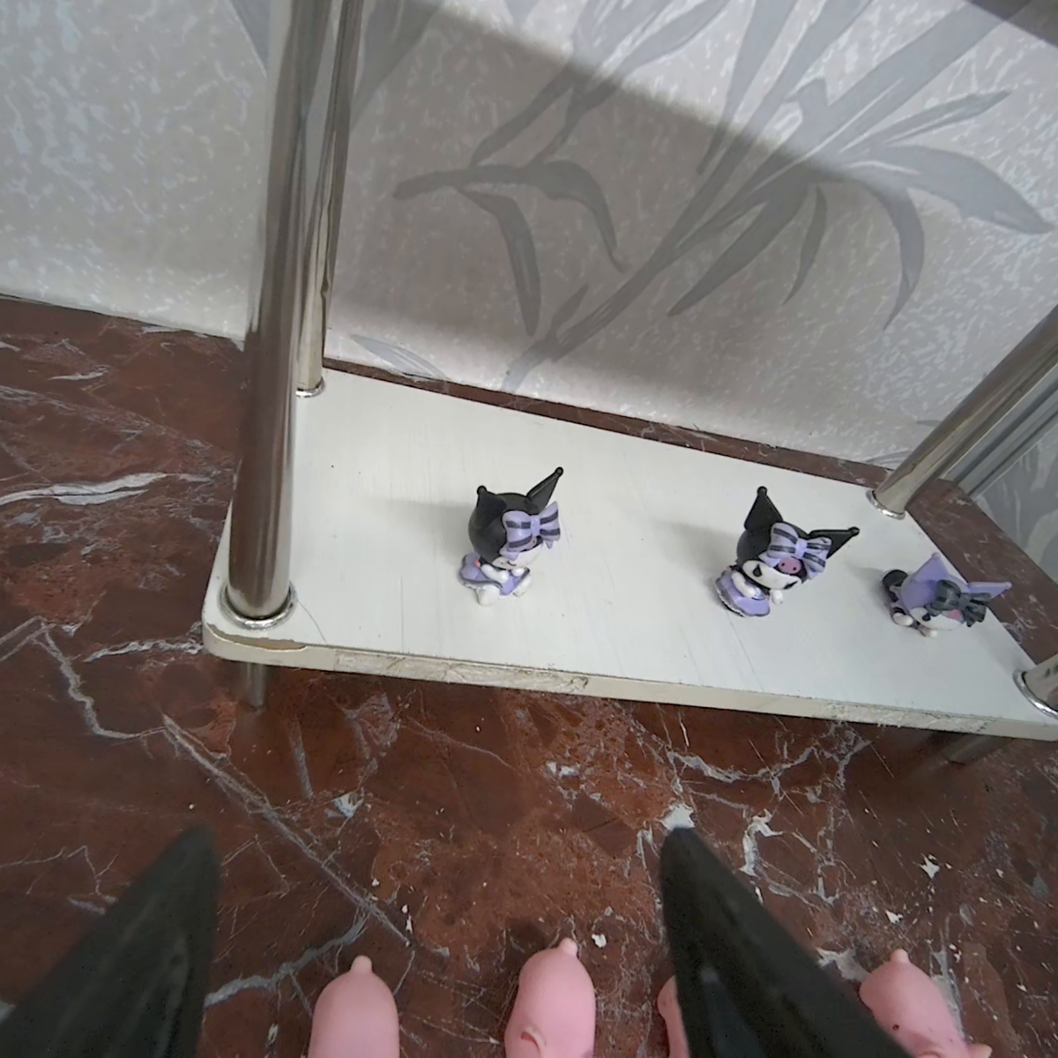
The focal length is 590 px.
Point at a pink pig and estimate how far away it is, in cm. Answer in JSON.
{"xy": [552, 1023], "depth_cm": 21.3}
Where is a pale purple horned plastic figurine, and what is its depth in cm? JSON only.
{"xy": [935, 600], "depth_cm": 34.3}
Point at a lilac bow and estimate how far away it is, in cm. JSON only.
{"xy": [529, 531], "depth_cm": 25.5}
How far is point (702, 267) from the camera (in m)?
0.55
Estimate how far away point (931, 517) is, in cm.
63.6
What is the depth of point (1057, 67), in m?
0.47
